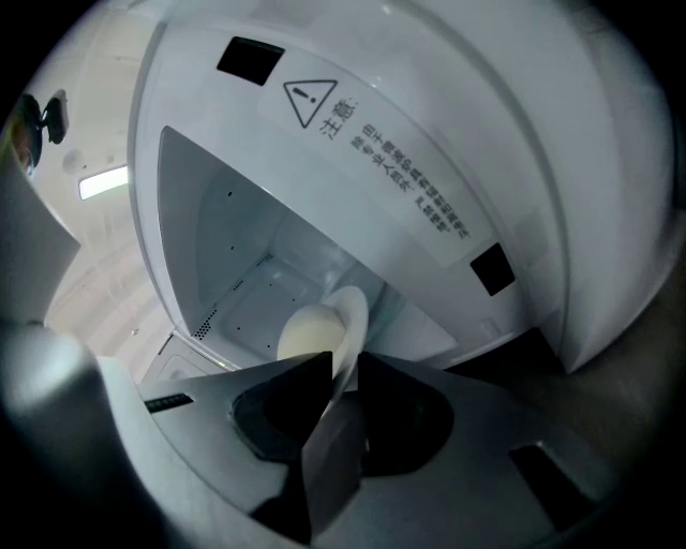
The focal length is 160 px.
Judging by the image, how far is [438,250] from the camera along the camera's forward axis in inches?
1.83

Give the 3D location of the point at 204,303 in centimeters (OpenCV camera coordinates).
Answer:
(-21.3, 4.8, 19.6)

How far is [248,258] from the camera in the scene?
298 millimetres

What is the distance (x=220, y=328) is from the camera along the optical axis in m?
0.225

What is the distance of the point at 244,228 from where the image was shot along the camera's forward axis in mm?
226

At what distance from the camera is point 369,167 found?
0.120ft

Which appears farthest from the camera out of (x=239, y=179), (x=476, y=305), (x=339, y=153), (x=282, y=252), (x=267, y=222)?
(x=282, y=252)

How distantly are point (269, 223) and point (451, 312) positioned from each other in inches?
12.59

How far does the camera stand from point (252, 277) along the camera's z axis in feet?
1.056

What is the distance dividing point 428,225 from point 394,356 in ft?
0.340

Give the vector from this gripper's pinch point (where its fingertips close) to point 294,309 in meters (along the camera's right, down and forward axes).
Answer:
(-0.108, 0.030, 0.242)

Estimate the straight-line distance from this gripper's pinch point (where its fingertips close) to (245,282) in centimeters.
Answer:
28.3

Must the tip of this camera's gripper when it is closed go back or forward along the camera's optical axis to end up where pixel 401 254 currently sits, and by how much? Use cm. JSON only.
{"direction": "back", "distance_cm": 5.6}

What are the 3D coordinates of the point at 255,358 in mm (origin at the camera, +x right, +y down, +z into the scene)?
(-153, 147, 236)

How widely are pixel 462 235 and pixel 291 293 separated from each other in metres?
0.373

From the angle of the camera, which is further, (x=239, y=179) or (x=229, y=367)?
(x=229, y=367)

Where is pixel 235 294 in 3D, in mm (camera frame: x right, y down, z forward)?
(-212, 42, 275)

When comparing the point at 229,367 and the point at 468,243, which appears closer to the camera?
the point at 468,243

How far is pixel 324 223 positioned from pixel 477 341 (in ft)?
0.328

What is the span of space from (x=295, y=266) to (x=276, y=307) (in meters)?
0.124

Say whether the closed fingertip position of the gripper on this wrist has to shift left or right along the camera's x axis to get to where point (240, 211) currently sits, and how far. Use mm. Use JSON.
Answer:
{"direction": "left", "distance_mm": 132}

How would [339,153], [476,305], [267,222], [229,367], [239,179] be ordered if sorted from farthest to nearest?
[267,222], [229,367], [239,179], [476,305], [339,153]

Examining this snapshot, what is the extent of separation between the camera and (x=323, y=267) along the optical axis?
40.9 centimetres

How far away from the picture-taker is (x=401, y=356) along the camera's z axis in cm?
10.6

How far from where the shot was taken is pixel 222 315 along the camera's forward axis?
0.783ft

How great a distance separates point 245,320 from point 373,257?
0.304 m
